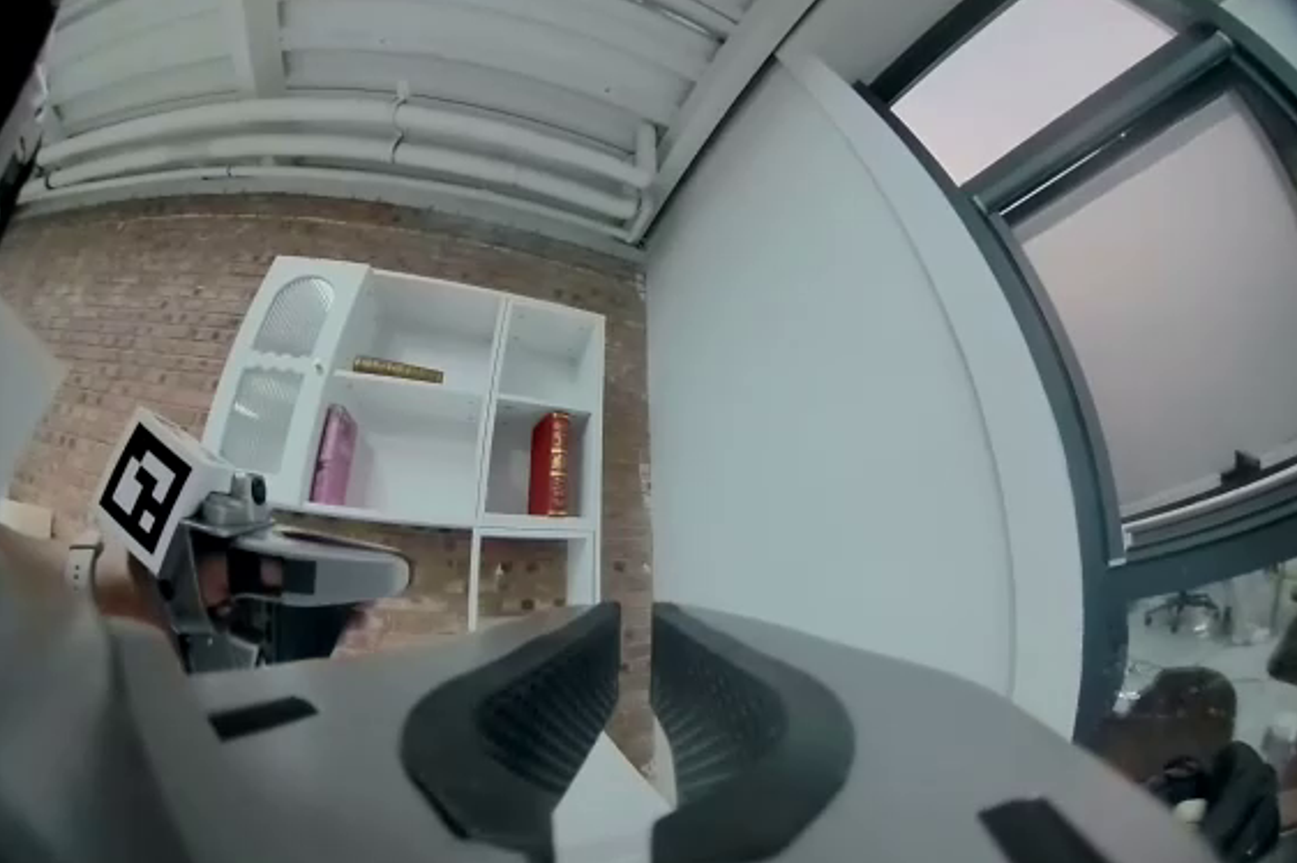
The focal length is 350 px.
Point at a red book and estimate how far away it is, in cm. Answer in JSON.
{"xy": [555, 464], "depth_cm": 84.4}
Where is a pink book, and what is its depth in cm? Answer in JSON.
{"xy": [333, 455], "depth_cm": 65.4}
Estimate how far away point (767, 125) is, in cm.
85.6
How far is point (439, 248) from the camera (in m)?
1.166
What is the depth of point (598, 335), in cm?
102.4
